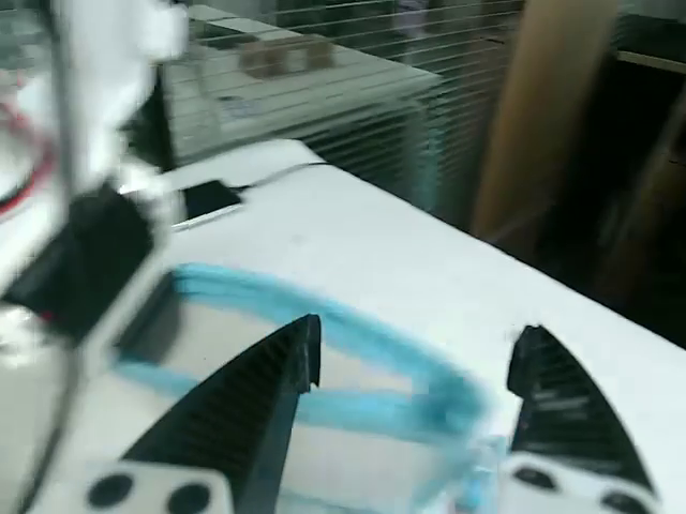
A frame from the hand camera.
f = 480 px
Input: Which is closer to where the photo was taken from, point <453, 447> or point <374, 356>?
Output: Point <453, 447>.
Input: distance from camera to point <364, 451>?
Output: Approx. 12.3 in.
Input: Farther one, point <360, 287> or point <9, 483>?
Output: Point <360, 287>.
Input: Is point <273, 246> further away from the camera than point <266, 421>? Answer yes or no.
Output: Yes.
Input: how far is point <374, 356> from point <364, 451> in real life
Output: Approx. 3.1 in.
Input: Length of the straight line joining point <360, 287> and point <453, 447>?
Output: Approx. 6.4 in.
Input: I'm wondering how far point <9, 483> is from point <273, 246>.
Output: Approx. 10.5 in.
